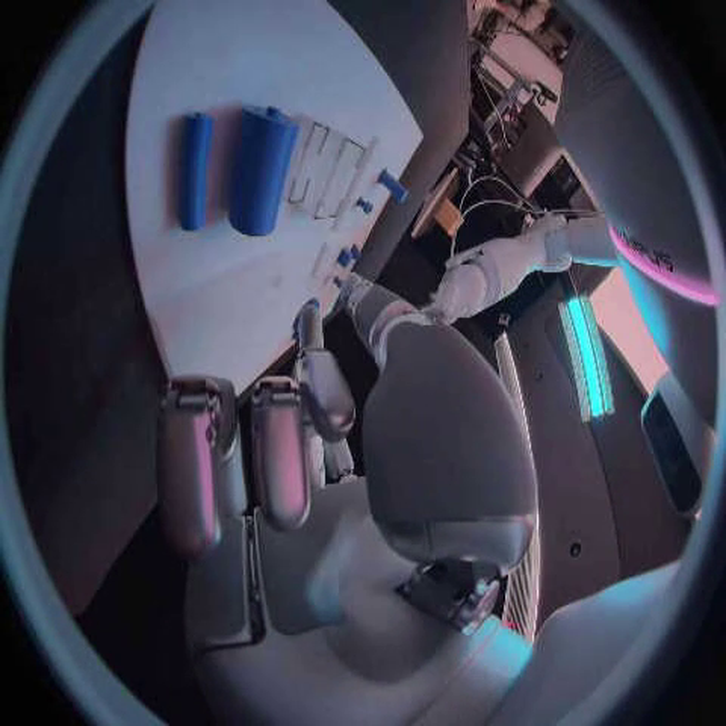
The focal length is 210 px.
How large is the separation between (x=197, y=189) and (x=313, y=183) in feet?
0.345

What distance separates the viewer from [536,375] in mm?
1704

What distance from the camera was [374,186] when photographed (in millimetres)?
255

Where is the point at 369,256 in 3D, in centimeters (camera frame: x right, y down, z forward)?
(3.0, -23.0, 52.9)

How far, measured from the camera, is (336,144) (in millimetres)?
130

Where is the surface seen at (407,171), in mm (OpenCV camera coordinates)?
(95, -295, 325)

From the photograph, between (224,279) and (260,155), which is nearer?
(260,155)

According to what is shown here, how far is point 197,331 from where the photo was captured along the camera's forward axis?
0.150 m

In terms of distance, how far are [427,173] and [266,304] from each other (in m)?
0.483

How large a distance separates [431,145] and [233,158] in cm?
42.5

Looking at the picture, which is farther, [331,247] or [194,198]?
[331,247]

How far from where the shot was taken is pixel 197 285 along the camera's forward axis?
122 millimetres

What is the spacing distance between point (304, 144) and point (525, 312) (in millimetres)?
3223

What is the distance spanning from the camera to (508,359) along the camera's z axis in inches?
86.69

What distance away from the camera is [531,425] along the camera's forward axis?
1502mm

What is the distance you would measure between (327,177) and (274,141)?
0.089 m

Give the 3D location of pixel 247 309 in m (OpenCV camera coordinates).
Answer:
(-0.124, -0.046, 0.204)

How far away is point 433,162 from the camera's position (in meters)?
0.406

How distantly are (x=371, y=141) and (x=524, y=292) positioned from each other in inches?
119.09

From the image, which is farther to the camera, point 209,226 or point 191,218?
point 209,226

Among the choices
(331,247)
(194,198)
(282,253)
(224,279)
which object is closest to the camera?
(194,198)

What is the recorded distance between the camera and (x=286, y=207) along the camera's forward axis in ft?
0.519

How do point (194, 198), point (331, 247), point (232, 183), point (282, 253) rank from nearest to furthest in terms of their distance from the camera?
point (194, 198)
point (232, 183)
point (282, 253)
point (331, 247)
